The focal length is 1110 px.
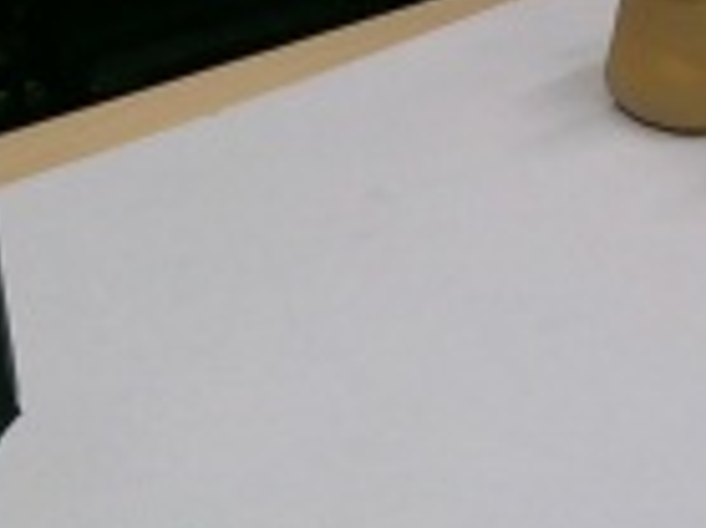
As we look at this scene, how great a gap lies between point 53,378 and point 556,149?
22.4cm

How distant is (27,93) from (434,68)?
3.089 ft

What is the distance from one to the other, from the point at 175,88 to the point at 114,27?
2.571ft

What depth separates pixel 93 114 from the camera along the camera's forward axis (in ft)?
1.93

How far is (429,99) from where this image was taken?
0.52m

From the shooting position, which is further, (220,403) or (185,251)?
(185,251)

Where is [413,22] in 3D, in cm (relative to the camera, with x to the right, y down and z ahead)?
(3.9, -15.0, 67.7)

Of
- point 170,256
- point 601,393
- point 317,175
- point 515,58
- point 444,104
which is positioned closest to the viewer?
point 601,393

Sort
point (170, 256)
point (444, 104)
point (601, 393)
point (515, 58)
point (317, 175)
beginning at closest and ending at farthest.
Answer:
point (601, 393)
point (170, 256)
point (317, 175)
point (444, 104)
point (515, 58)

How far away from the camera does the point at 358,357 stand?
345 mm

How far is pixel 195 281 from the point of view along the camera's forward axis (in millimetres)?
394

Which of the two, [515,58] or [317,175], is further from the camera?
[515,58]

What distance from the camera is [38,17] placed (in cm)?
139.2

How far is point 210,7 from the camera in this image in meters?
1.39

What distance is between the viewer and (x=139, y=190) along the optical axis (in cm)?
45.9

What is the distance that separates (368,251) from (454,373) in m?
0.08

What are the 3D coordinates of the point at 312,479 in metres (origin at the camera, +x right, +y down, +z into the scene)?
(-0.010, 0.057, 0.299)

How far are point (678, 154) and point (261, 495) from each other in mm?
244

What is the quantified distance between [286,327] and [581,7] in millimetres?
345

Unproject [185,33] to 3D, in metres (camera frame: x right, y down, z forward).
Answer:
(-0.196, -0.276, 1.323)

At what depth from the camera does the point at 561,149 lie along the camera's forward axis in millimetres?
460

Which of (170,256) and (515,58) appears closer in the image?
(170,256)

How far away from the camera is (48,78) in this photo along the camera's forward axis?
1.34 m
